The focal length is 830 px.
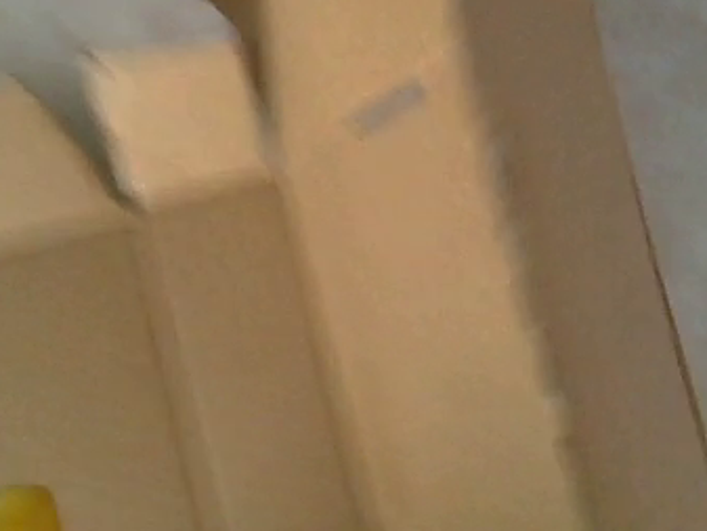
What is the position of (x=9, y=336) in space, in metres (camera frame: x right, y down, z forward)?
(-0.107, 0.022, 0.266)

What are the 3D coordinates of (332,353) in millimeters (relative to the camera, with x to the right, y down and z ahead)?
(-7, 29, 282)

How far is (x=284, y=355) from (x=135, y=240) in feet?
0.21

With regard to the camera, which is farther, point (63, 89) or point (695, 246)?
point (695, 246)

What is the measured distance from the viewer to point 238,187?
28.9cm

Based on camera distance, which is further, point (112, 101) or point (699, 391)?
point (699, 391)

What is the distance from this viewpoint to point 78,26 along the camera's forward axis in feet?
0.94

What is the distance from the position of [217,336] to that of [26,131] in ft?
0.30

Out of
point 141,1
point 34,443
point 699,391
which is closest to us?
point 34,443

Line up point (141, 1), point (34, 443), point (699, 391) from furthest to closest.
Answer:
point (699, 391)
point (141, 1)
point (34, 443)

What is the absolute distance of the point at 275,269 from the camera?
0.29 meters

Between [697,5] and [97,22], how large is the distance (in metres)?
0.25

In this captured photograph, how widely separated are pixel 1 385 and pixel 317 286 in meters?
0.10

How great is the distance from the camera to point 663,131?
0.33 meters

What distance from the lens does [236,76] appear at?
0.28 metres

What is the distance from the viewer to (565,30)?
16.1 centimetres

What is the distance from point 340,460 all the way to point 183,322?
0.07 m

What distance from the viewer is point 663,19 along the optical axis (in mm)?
342

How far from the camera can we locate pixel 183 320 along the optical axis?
279mm

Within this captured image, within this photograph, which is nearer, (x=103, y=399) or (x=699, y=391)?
(x=103, y=399)

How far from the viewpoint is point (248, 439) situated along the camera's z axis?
27.7 centimetres

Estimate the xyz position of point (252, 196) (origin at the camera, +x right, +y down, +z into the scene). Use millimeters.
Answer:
(-35, -24, 290)

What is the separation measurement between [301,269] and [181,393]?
56 millimetres
